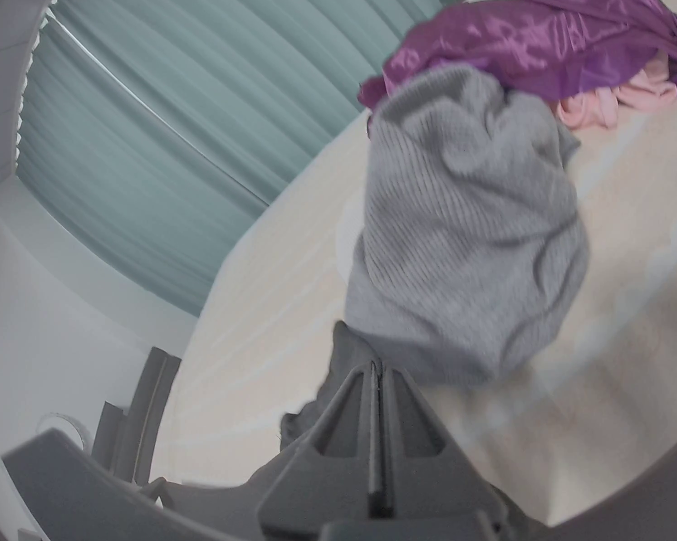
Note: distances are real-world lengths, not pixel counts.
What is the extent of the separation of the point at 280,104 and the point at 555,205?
1382 mm

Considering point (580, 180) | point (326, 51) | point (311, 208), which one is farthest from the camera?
point (326, 51)

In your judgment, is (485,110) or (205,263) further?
(205,263)

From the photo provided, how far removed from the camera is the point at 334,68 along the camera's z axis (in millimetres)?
947

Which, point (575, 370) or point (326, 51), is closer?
point (575, 370)

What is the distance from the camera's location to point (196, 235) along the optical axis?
1714 mm

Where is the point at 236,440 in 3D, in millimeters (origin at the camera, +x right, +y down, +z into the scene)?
(-143, 231, 276)

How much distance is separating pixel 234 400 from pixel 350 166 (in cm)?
50.0

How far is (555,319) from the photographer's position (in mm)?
84

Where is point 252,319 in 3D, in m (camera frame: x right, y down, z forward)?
(-0.165, 0.094, 0.446)

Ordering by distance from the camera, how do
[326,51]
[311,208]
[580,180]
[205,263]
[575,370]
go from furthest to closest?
[205,263] > [326,51] > [311,208] > [580,180] > [575,370]

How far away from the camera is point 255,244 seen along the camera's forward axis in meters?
0.855

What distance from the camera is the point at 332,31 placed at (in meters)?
0.818

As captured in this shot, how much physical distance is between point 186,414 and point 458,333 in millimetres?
700

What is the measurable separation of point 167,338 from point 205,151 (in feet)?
6.703

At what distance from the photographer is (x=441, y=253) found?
11.1cm

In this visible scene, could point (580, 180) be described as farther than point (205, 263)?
No

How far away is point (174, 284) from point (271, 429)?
250.5 centimetres

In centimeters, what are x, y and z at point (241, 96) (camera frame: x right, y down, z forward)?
(-56.3, -91.6, 104.3)

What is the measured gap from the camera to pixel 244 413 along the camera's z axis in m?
0.295

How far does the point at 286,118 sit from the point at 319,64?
338 millimetres

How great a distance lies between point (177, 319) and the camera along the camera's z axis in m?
2.448

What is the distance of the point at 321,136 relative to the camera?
1.189m
